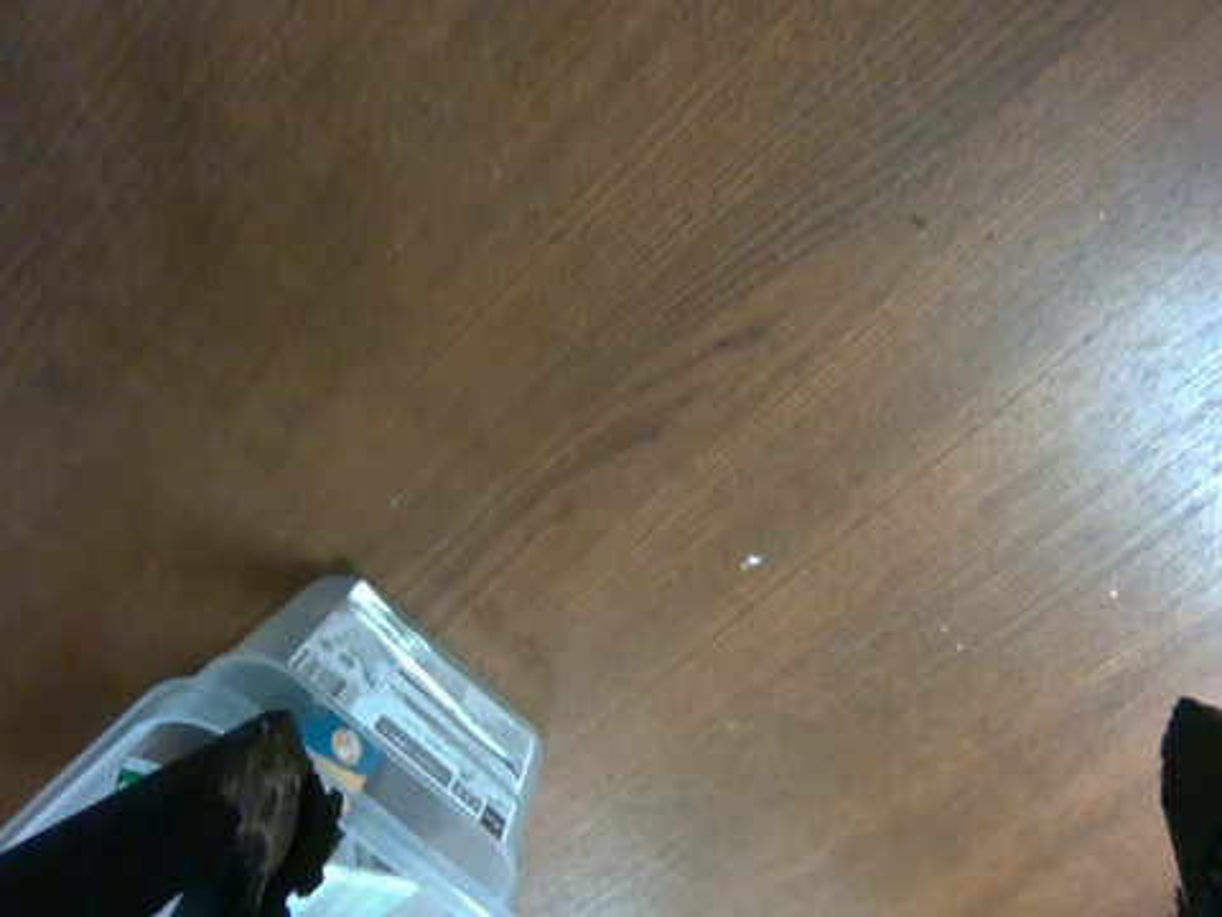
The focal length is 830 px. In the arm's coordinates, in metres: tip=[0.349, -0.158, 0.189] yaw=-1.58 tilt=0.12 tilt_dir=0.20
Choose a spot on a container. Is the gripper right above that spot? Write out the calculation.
Container: pixel (421, 747)
Spot straight below the gripper: (724, 382)
Error right in the picture ~ -0.097 m
Error up in the picture ~ -0.109 m
Picture right, in the arm's axes = (cos(yaw), sin(yaw)) = (cos(-1.58), sin(-1.58)) = (-0.009, -1.000)
Picture up, in the arm's axes = (-sin(yaw), cos(yaw)) = (1.000, -0.009)
Move = error right * picture right + error up * picture up = -0.097 * (-0.009, -1.000) + (-0.109) * (1.000, -0.009) = (-0.108, 0.098) m
Target = tip + move = (0.349, -0.158) + (-0.108, 0.098) = (0.241, -0.060) m
Distance to move = sqrt((-0.108)**2 + 0.098**2) = 0.146 m
Lined up (within 0.02 m)? 0.146 >= 0.02, so no
